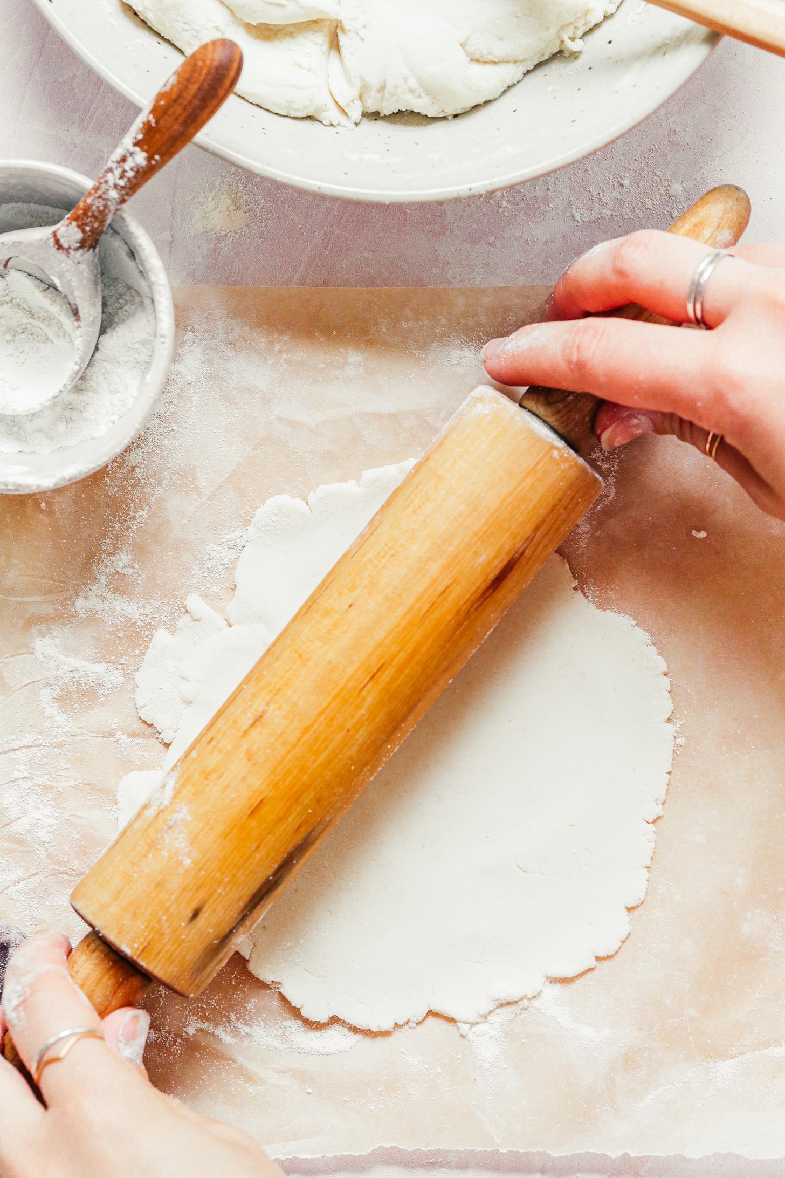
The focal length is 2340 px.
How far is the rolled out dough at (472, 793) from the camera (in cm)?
67.7
